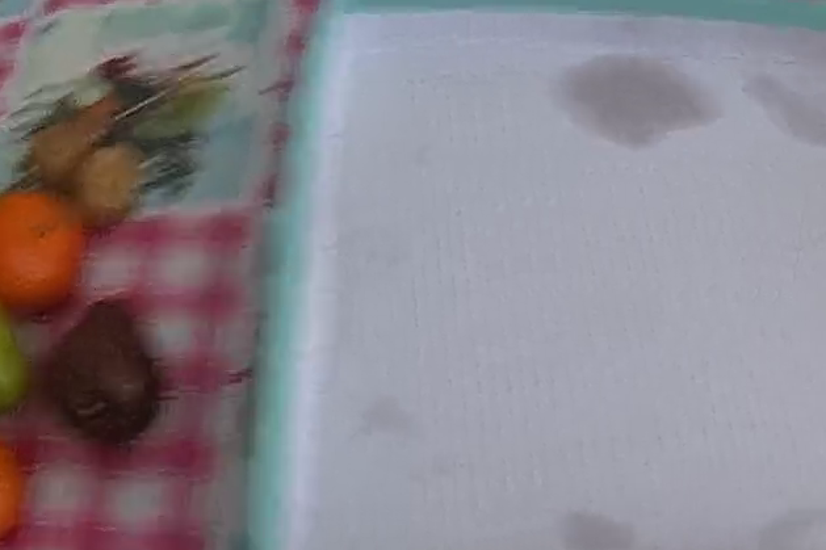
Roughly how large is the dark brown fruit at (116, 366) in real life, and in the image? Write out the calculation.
True size ≈ 3.4 cm
Edge pixels: (66, 427), (145, 332)
Size in the image = √((145 - 66)² + (427 - 332)²) = 124 px
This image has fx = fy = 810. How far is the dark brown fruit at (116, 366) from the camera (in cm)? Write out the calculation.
Distance = focal length × true size / size in the image = 810 × 3.4 / 124 = 22.2 cm
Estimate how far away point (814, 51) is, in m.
0.279
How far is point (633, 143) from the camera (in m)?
0.267
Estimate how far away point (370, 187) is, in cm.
26.5
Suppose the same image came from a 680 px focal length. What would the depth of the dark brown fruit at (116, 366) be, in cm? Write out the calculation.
Distance = focal length × true size / size in the image = 680 × 3.4 / 124 = 18.6 cm
